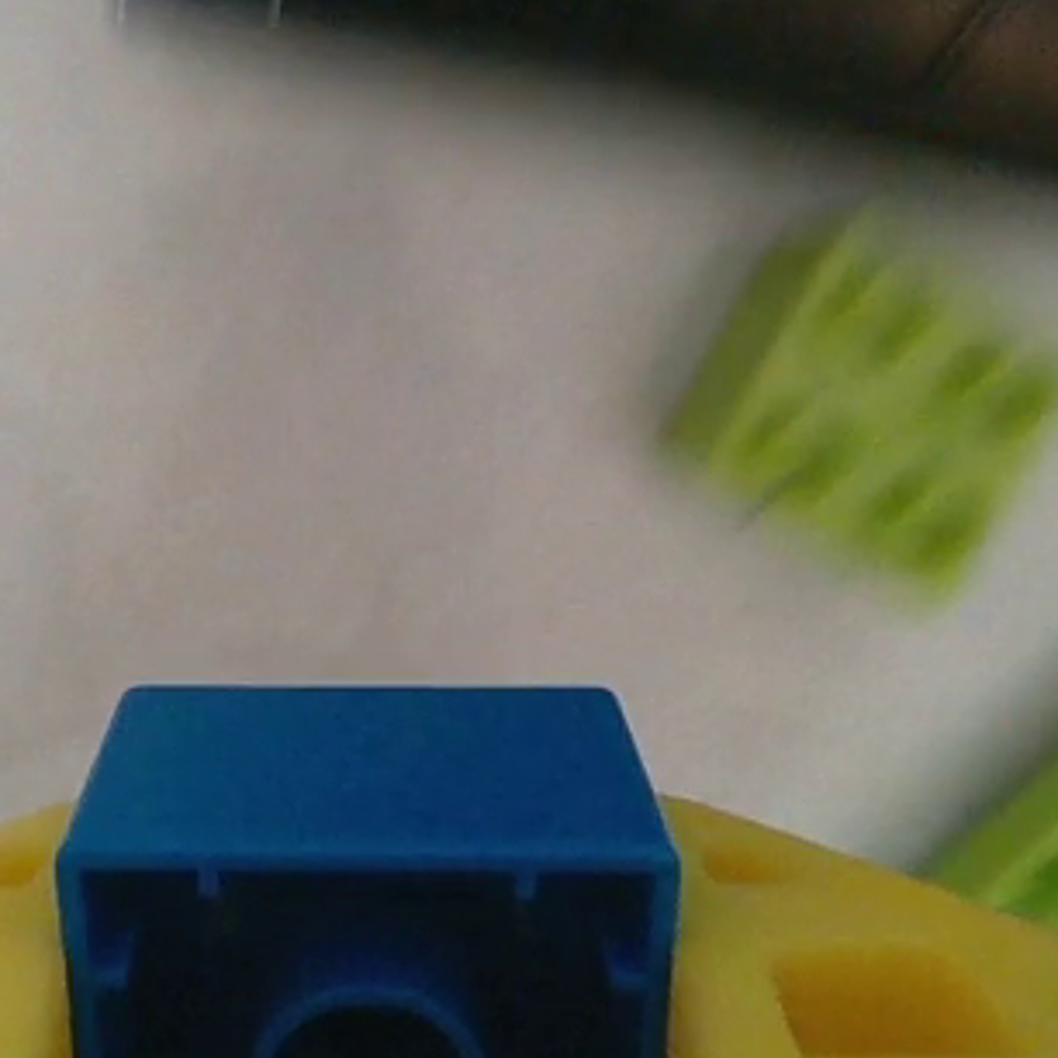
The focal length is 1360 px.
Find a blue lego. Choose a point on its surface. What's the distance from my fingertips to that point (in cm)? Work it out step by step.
Where the fingertips would meet: pixel (368, 877), depth ≈ 9.3 cm
Blue lego: pixel (371, 914), depth ≈ 6.9 cm
Forward = object depth − fingertip depth = 6.9 − 9.3 = -2.4 cm
Right of the fingertips ≈ 0.0 cm
Down from the fingertips ≈ -0.7 cm
Distance = √(forward² + right² + down²) = √((-2.4)² + 0.0² + (-0.7)²) = 2.5 cm
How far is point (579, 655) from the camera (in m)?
0.162
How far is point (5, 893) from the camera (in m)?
0.076
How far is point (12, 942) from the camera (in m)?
0.070
